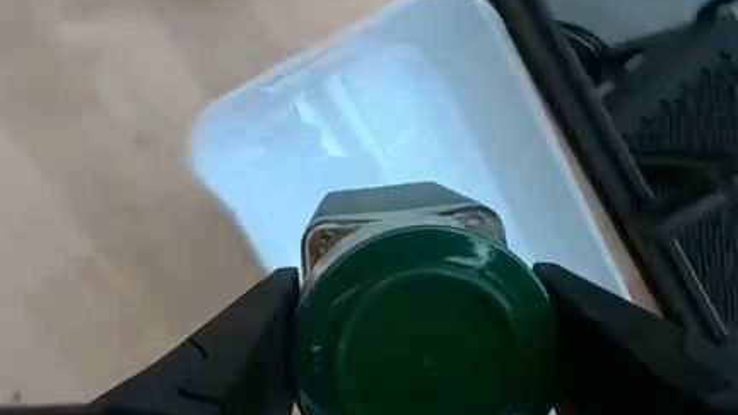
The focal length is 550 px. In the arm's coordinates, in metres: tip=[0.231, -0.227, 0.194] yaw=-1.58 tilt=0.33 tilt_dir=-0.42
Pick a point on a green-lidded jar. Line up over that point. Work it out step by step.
Green-lidded jar: pixel (424, 349)
Where the gripper would land: (411, 287)
Offset right in the picture ≈ -0.004 m
Offset up in the picture ≈ -0.004 m
Picture right, in the arm's axes = (cos(yaw), sin(yaw)) = (cos(-1.58), sin(-1.58)) = (-0.009, -1.000)
Picture up, in the arm's axes = (-sin(yaw), cos(yaw)) = (1.000, -0.009)
Move = offset right * picture right + offset up * picture up = -0.004 * (-0.009, -1.000) + (-0.004) * (1.000, -0.009) = (-0.004, 0.004) m
New position = tip + move = (0.231, -0.227) + (-0.004, 0.004) = (0.227, -0.223) m
Length of the move = sqrt((-0.004)^2 + 0.004^2) = 0.006 m
Lined up before the move (within 0.02 m)? 0.006 < 0.02, so yes
